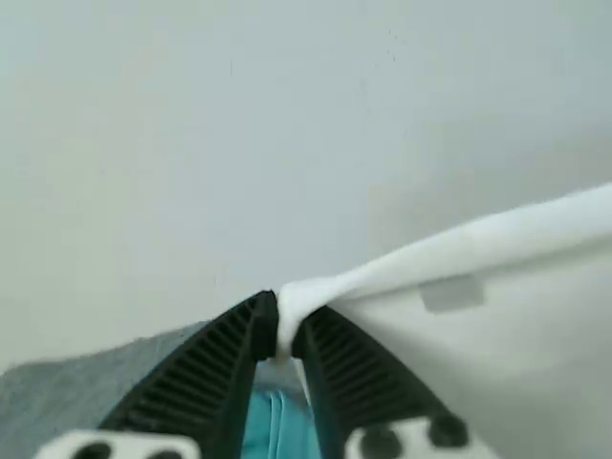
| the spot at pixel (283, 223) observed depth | 37.3 centimeters. |
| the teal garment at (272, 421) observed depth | 27.8 centimeters. |
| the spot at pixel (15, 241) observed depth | 37.8 centimeters. |
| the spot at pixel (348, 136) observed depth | 32.5 centimeters. |
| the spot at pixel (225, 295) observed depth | 42.3 centimeters. |
